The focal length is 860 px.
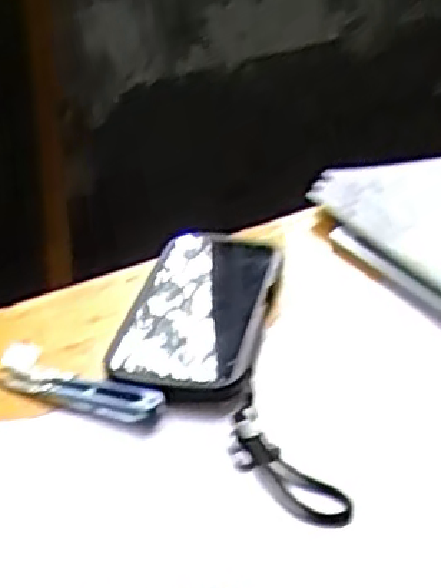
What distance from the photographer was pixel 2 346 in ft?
1.674

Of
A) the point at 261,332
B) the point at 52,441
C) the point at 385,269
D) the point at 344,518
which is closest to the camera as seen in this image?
the point at 344,518

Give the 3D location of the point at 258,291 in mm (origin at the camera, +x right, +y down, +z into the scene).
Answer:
(24, -2, 538)

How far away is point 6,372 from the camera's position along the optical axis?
0.486 metres

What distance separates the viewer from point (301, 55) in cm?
180.8

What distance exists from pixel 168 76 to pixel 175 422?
1309 mm

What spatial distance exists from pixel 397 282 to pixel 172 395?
183 millimetres

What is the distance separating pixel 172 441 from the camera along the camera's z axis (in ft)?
1.458

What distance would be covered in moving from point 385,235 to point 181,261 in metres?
0.143

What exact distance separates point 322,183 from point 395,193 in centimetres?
5.8

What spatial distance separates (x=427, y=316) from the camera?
1.815 feet

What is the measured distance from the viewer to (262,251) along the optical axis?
0.585 metres

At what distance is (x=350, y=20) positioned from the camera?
1796 mm

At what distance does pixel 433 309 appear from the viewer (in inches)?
21.64

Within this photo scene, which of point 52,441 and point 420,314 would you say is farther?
point 420,314

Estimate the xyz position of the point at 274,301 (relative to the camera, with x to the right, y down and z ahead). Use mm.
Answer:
(34, 5, 551)

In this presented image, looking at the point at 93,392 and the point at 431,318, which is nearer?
the point at 93,392

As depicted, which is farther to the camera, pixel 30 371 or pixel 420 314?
pixel 420 314

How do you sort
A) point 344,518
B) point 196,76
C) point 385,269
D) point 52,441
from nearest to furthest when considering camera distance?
point 344,518
point 52,441
point 385,269
point 196,76

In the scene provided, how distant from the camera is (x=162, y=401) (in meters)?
0.461

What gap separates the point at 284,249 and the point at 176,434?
190 mm

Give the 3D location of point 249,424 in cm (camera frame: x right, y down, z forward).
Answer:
(1.5, 6.8, 44.9)

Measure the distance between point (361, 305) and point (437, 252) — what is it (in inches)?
2.64
